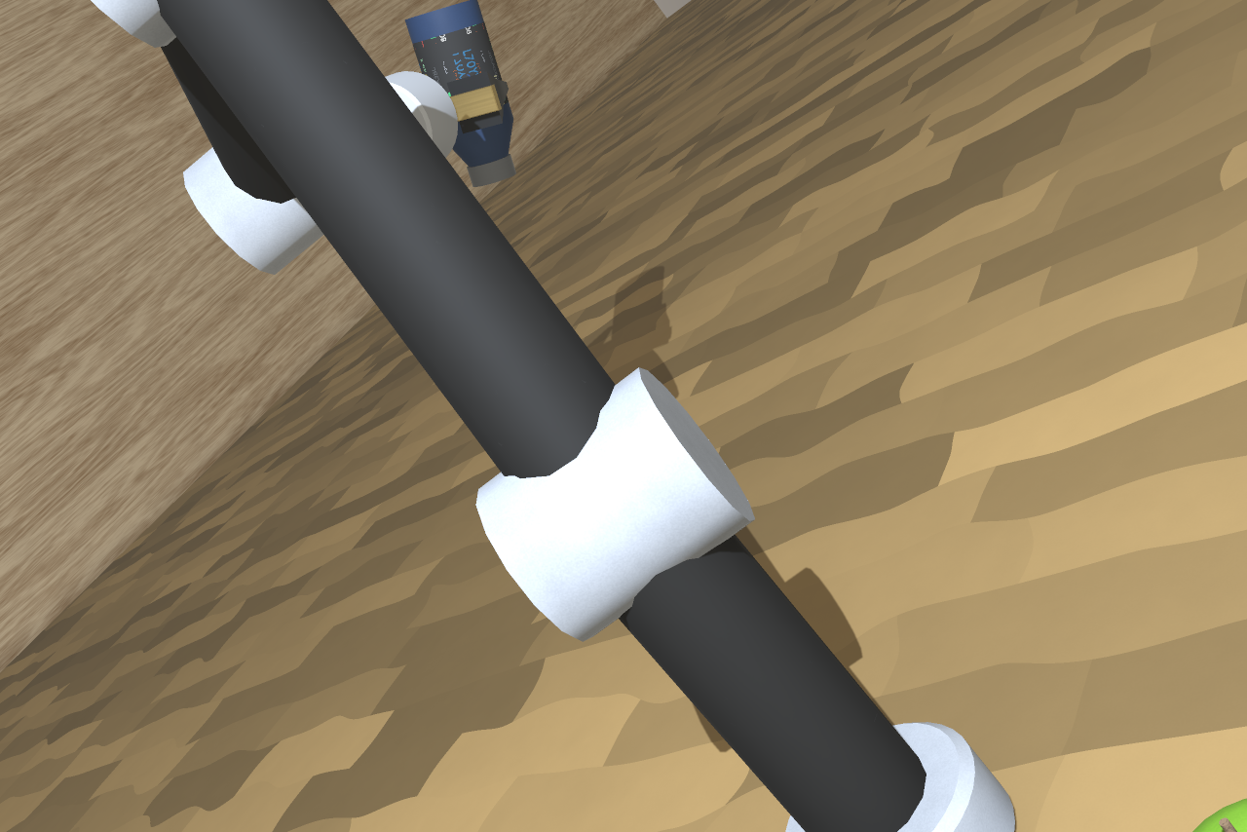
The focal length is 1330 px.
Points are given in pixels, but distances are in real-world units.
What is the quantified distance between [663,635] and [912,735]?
0.417 feet

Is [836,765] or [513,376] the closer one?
[513,376]

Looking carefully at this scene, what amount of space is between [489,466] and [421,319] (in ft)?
3.27

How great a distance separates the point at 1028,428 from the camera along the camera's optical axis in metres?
0.72

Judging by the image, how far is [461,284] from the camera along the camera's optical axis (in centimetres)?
43.5

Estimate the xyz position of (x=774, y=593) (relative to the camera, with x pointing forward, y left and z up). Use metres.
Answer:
(0.463, -0.052, -0.062)

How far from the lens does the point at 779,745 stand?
18.20 inches

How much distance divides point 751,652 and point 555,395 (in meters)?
0.11

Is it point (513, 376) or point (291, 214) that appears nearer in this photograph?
point (513, 376)

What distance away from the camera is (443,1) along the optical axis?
430.9 centimetres

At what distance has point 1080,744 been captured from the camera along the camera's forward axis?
0.50 m

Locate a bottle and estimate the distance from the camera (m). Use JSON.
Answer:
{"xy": [460, 56], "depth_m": 0.825}

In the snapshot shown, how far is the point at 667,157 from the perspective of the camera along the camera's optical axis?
7.649ft

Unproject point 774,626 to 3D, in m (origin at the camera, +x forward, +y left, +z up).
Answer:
(0.456, -0.052, -0.072)

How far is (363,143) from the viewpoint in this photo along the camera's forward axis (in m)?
0.44

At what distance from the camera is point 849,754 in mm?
466

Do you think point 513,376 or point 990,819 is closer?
point 513,376

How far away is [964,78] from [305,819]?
987 mm
